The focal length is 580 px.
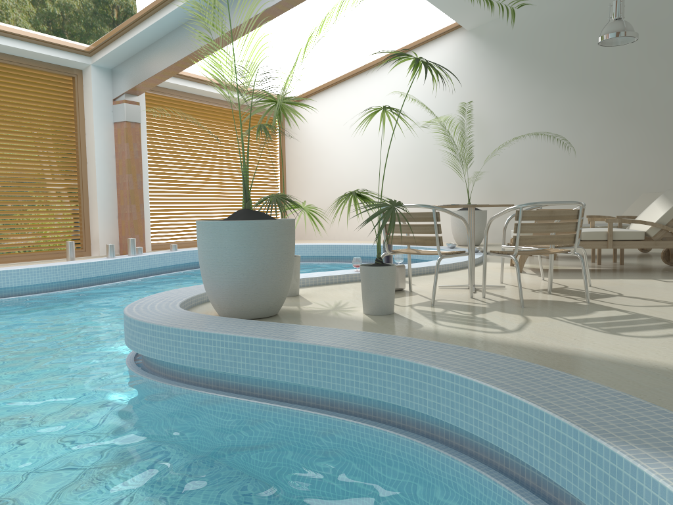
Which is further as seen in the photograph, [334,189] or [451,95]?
[334,189]

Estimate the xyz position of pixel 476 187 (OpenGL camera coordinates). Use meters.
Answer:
(2.76, 1.28, -11.53)

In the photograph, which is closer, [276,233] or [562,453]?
[562,453]

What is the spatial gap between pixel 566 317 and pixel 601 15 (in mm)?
8481

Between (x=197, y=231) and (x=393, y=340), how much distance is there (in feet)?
5.42

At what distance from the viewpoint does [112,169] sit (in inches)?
379

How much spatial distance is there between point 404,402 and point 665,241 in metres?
4.69

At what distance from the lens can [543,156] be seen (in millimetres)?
10813

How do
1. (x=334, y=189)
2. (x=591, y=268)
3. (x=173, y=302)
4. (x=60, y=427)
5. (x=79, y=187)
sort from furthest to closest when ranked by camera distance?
(x=334, y=189)
(x=79, y=187)
(x=591, y=268)
(x=173, y=302)
(x=60, y=427)

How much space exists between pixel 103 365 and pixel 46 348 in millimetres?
805

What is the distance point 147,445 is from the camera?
2414mm

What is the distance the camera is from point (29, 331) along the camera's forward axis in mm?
4810

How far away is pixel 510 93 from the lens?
11.0 meters

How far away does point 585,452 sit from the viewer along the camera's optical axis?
161 cm

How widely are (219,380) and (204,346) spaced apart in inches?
9.1

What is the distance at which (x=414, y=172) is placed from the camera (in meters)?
12.2

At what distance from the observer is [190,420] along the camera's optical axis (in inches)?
106

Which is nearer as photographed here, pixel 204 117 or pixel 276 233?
pixel 276 233

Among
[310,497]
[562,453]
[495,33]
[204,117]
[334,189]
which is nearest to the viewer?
[562,453]

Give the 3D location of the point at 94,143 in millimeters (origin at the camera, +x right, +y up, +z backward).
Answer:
(-3876, 1741, -9328)

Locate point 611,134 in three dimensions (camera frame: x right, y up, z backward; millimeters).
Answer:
(4802, 2060, -10175)

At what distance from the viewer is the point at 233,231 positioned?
11.8 ft

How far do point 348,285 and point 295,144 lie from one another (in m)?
8.92
